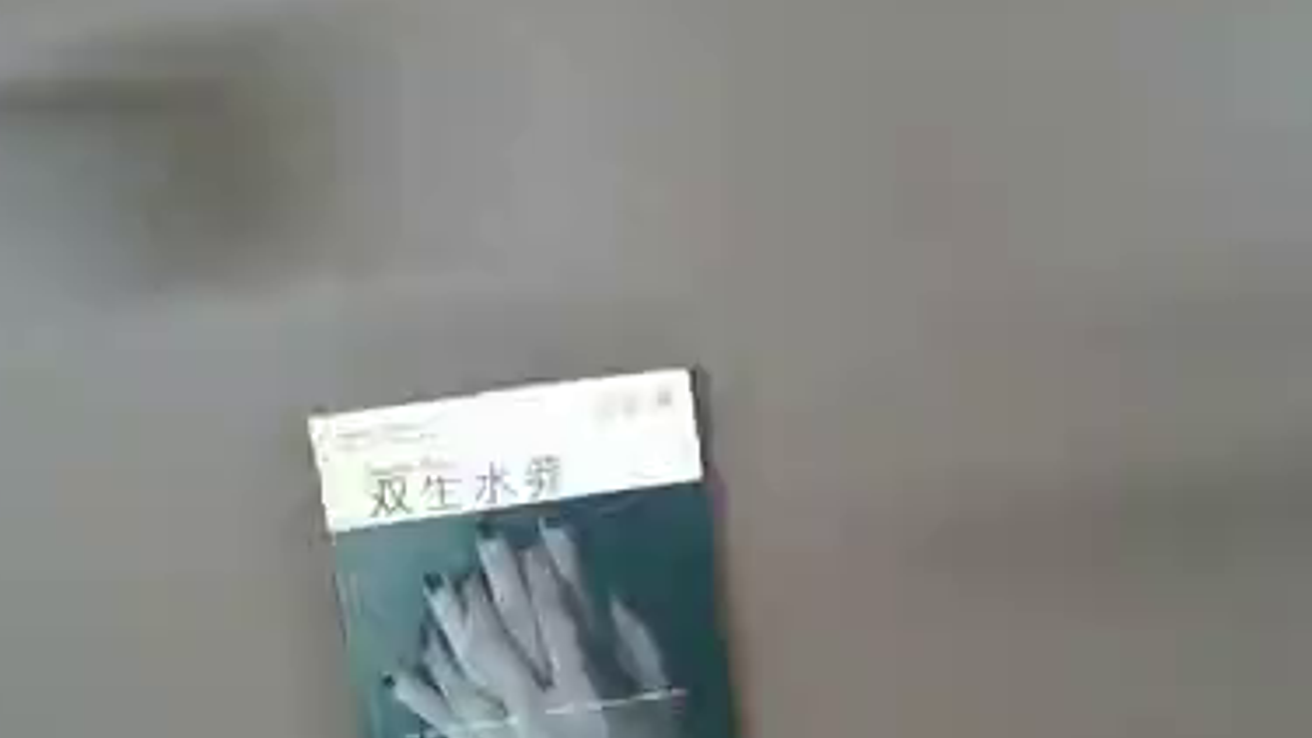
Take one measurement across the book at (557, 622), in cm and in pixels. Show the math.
Real size ≈ 16.3 cm
Endpoints: (349, 652), (719, 599)
Apparent size = √((719 − 349)² + (652 − 599)²) = 374 px
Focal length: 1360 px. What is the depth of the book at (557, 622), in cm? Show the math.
Distance = focal length × real size / apparent size = 1360 × 16.3 / 374 = 59.3 cm
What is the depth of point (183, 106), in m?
0.597
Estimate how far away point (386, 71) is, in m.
0.592
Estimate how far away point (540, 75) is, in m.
0.591
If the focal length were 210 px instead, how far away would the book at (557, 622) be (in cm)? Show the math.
Distance = focal length × real size / apparent size = 210 × 16.3 / 374 = 9.2 cm
